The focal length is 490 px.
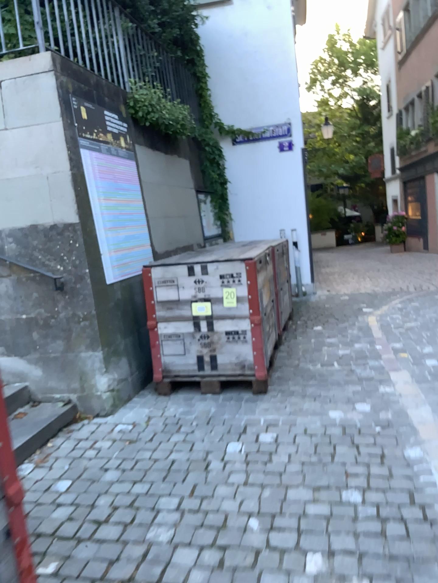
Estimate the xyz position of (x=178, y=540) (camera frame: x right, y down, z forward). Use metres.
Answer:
(-0.16, 1.01, 1.92)

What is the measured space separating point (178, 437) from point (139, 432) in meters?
0.26

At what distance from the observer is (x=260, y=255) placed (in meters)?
3.52

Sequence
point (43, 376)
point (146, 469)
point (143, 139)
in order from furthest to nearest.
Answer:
point (143, 139), point (43, 376), point (146, 469)

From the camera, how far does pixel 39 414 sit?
3.09 meters

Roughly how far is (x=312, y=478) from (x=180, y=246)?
3.04m

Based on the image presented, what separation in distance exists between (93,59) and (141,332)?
2245mm

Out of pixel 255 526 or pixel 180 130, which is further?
pixel 180 130

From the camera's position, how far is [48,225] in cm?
320

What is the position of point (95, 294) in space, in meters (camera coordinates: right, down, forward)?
(-0.82, 0.06, 3.27)

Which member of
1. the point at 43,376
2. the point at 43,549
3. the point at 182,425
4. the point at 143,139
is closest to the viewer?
the point at 43,549

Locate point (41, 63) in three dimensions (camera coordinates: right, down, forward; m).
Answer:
(-1.14, -1.42, 3.13)

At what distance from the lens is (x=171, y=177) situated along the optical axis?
4.91m

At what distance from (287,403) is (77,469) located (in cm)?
136

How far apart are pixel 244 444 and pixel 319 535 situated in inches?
33.0

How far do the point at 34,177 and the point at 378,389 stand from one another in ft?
8.80

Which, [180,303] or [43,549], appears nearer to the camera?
[43,549]

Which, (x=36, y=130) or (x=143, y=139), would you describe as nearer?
(x=36, y=130)

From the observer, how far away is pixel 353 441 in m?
2.58

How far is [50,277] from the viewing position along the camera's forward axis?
3.24 m

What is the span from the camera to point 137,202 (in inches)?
157

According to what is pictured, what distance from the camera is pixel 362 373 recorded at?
362cm

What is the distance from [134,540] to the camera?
6.38ft
